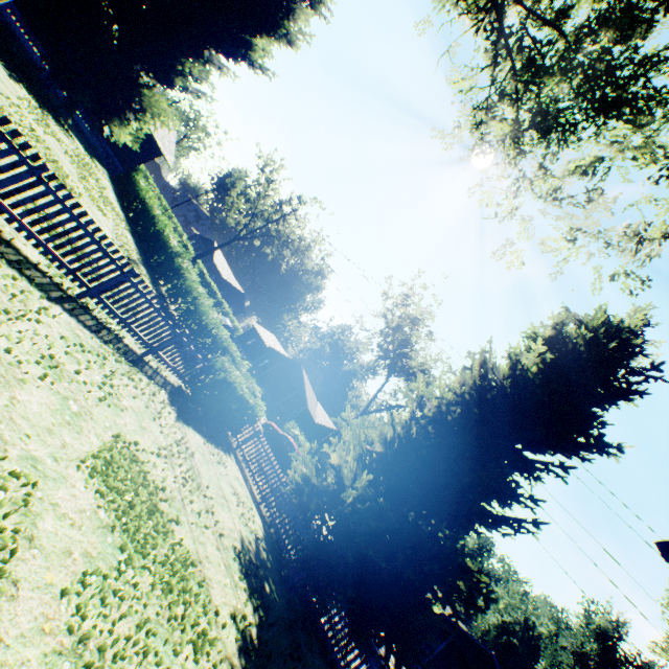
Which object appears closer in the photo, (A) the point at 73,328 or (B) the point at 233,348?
(A) the point at 73,328

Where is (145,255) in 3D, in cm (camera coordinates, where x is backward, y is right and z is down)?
(-2080, -1173, -491)

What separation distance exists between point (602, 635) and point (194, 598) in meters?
55.5

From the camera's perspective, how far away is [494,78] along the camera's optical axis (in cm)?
1276

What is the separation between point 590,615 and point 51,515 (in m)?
62.5

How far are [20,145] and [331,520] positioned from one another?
1098 cm

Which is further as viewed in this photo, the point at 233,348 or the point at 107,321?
the point at 233,348

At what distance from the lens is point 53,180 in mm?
6172

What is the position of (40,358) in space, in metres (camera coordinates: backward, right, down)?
(-5.16, -4.54, 0.36)

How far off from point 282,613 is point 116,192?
1098 inches

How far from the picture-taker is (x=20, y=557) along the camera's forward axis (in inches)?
125

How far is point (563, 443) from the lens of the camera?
10516 millimetres

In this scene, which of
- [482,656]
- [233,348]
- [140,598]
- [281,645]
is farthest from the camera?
[482,656]

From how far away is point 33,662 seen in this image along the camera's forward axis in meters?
2.79

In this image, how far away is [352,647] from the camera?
10.0 meters

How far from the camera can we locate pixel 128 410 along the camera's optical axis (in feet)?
22.3

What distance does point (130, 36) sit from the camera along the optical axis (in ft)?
64.5

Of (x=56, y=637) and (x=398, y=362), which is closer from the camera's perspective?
(x=56, y=637)

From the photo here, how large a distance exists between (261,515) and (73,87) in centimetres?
2423

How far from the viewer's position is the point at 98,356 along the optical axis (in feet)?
23.0

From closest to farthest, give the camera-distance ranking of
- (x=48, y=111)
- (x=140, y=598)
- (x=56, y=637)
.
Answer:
(x=56, y=637), (x=140, y=598), (x=48, y=111)

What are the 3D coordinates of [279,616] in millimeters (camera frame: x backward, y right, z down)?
(-8312, -1364, 7001)

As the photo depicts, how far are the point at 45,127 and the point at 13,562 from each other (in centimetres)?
1862
